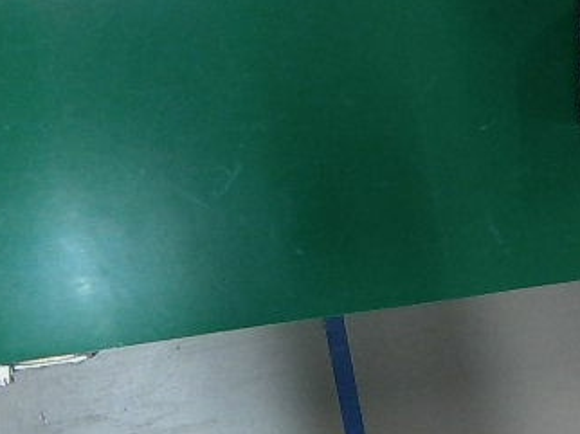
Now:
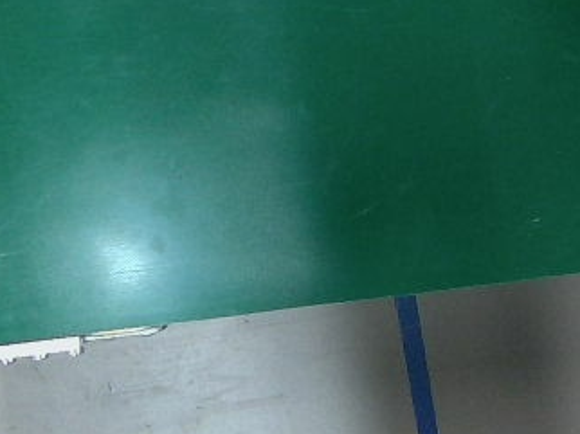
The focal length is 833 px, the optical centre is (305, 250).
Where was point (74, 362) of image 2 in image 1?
[5, 393]
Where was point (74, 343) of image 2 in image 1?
[4, 372]
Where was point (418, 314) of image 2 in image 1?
[346, 337]
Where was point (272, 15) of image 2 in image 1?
[197, 50]
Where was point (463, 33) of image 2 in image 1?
[379, 67]
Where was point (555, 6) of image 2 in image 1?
[464, 41]
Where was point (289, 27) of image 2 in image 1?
[213, 62]
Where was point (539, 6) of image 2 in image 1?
[449, 41]
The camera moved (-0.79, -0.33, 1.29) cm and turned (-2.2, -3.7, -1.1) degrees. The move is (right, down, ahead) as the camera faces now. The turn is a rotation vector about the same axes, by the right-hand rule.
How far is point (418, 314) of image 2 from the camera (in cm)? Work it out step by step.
In image 1: (346, 337)
Lens distortion: small
Corrected for the turn = (346, 337) rotated by (2.2, 3.7, 1.1) degrees = (399, 306)
Shift in x = 399 − 418 = -19 px
Pixels from centre = 399 − 305 = 94 px
Depth = (focal length × move right − pixels from centre × move ahead) ÷ shift = (833 × (-0.79) − 94 × 1.29) ÷ (-19) = (-658.07 − 121.26) ÷ (-19) = -779.33 ÷ (-19) = 41.0 cm
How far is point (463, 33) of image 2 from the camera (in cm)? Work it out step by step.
In image 1: (379, 67)
Lens distortion: small
Corrected for the turn = (379, 67) rotated by (2.2, 3.7, 1.1) degrees = (438, 34)
Shift in x = 438 − 463 = -25 px
Pixels from centre = 438 − 305 = 133 px
Depth = (focal length × move right − pixels from centre × move ahead) ÷ shift = (833 × (-0.79) − 133 × 1.29) ÷ (-25) = (-658.07 − 171.57) ÷ (-25) = -829.64 ÷ (-25) = 33.2 cm
